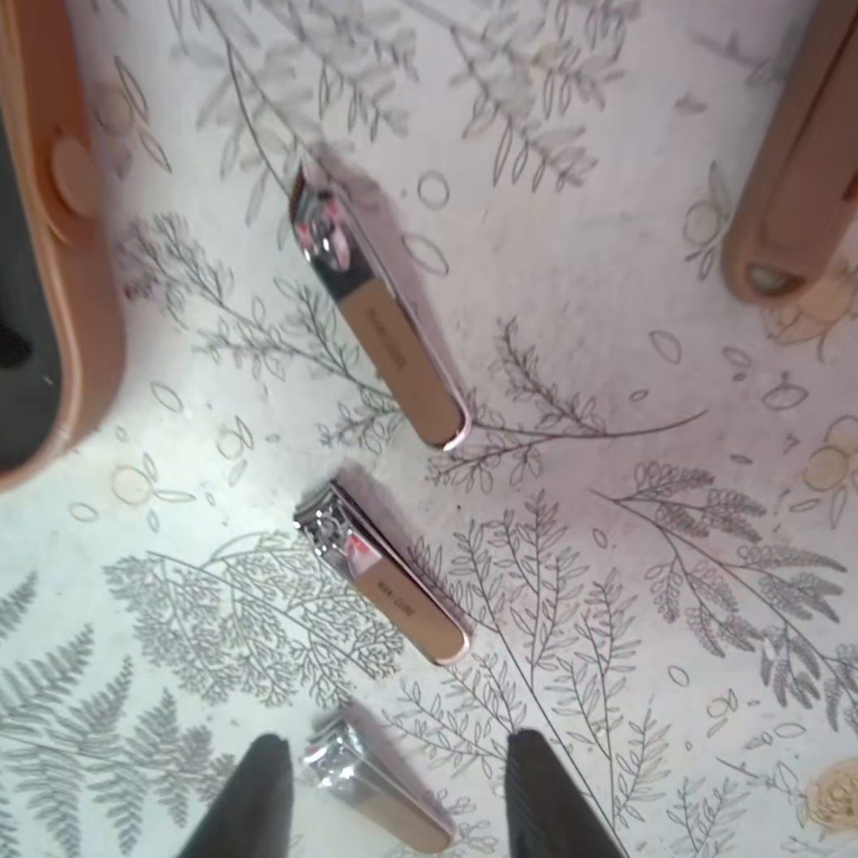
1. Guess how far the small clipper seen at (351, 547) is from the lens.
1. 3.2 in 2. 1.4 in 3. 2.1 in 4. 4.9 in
4
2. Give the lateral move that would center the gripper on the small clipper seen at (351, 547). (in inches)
Left 0.4 in
